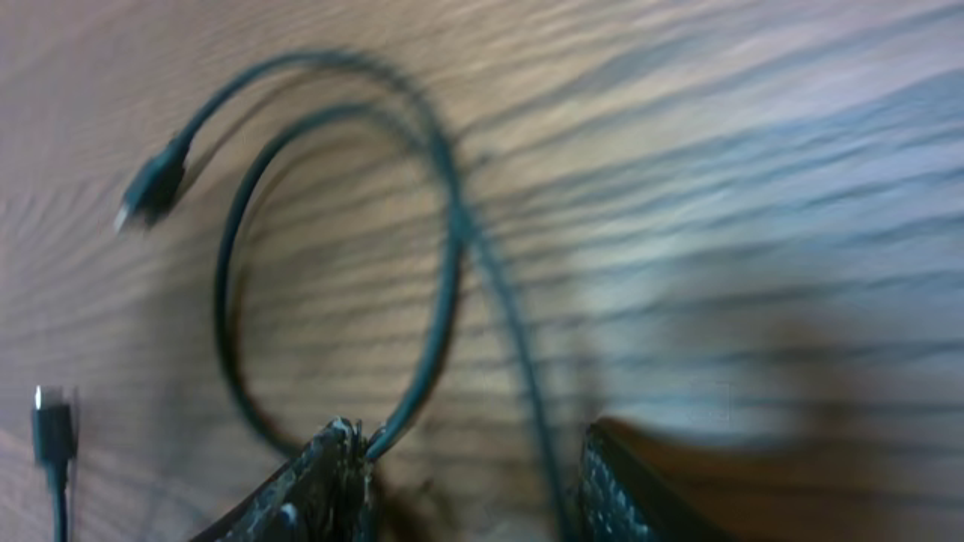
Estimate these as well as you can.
Give the along-axis distance from the fingertip plane to the black plug at pixel (152, 190). [metres]
0.107 metres
Give me the side offset to the black plug at pixel (152, 190), measured from the fingertips. [metres]
0.124 metres to the left
Which vertical way does the arm shift, in its camera's picture, to aim straight at the black plug at pixel (152, 190)?
up
